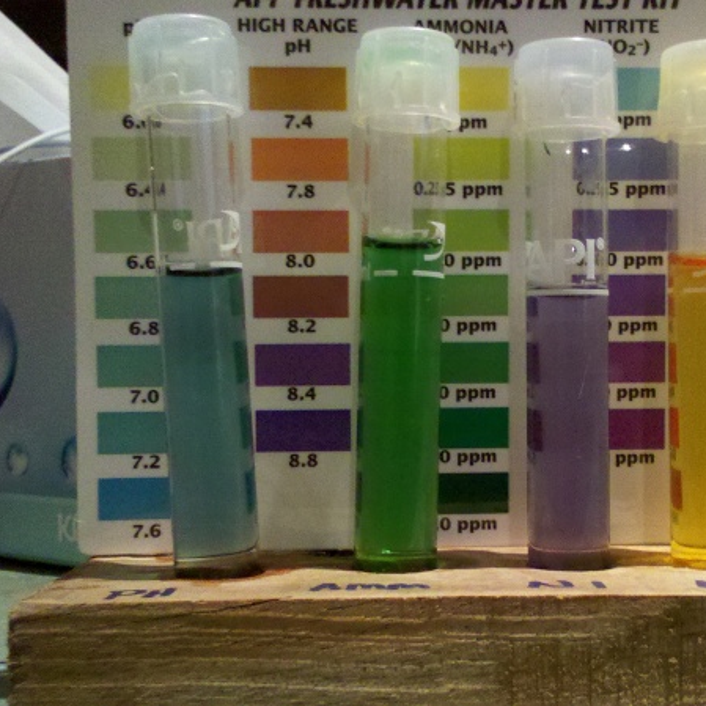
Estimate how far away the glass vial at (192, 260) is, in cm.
15.9
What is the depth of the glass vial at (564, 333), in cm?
16.5
